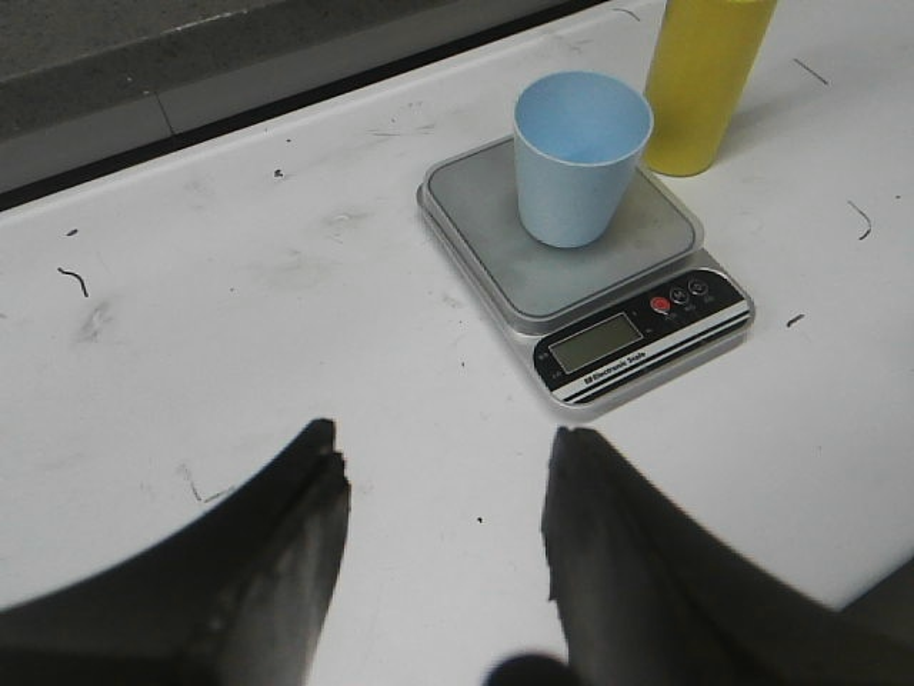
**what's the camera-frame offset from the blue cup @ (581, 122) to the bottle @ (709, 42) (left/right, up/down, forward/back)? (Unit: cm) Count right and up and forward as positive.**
(8.0, 5.2, 1.3)

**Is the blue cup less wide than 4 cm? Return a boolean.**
false

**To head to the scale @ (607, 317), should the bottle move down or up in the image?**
down

